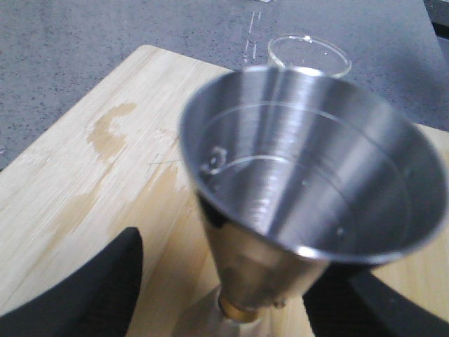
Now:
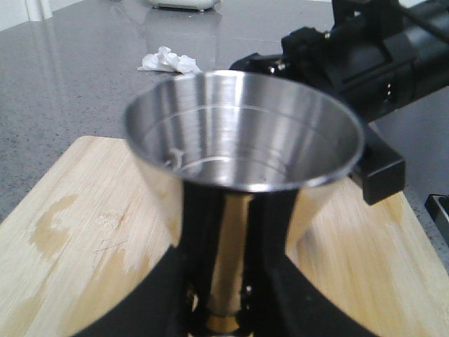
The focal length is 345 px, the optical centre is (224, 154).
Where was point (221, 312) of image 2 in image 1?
moved
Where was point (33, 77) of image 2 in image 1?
out of view
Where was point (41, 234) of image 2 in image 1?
[99, 135]
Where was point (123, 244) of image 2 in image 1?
[176, 163]
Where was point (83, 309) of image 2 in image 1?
[133, 215]
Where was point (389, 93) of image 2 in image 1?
moved
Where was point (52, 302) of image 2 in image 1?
[105, 203]
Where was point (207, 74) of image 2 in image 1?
moved
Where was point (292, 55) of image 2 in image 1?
moved
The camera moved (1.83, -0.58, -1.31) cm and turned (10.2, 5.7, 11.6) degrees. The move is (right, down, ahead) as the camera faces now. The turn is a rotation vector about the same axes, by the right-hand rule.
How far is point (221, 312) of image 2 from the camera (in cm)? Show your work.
Match in image 1: it moved, so can't triangulate
Depth by eye ≈ 8.3 cm
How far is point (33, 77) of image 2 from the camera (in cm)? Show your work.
Match in image 1: out of view, so can't triangulate
Depth by eye ≈ 46.7 cm
